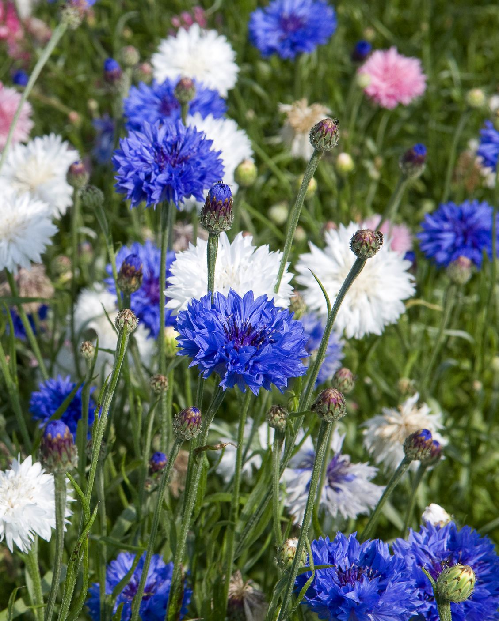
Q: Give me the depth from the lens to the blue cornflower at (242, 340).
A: I'd estimate 348 mm.
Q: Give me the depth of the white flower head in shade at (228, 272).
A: I'd estimate 389 mm.
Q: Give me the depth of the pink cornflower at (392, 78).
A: I'd estimate 660 mm.
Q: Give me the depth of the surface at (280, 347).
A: I'd estimate 341 mm.
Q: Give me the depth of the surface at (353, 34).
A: I'd estimate 842 mm.
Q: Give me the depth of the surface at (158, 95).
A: I'd estimate 551 mm.
